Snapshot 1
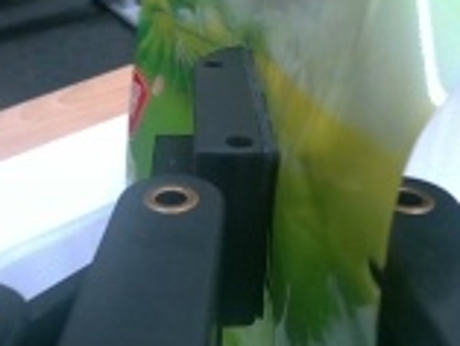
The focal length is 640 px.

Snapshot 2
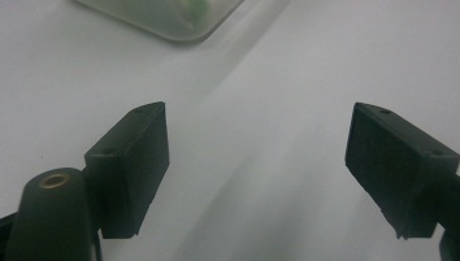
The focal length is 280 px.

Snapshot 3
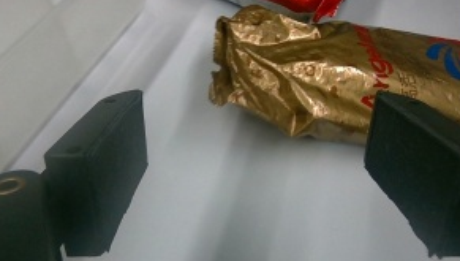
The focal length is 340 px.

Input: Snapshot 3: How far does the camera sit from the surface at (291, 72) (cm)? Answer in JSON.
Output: {"result_cm": 16.1}
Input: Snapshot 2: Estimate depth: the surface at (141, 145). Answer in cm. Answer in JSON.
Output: {"result_cm": 8.3}
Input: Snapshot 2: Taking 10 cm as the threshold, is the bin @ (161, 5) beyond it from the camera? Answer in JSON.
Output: {"result": true}
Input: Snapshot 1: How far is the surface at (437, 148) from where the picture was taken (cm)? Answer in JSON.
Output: {"result_cm": 27.3}
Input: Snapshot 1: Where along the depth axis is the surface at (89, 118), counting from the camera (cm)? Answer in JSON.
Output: {"result_cm": 37.8}
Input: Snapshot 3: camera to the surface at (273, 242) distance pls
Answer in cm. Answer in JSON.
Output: {"result_cm": 14.5}
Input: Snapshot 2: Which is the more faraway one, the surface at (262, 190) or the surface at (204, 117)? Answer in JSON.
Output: {"result": "surface at (204, 117)"}
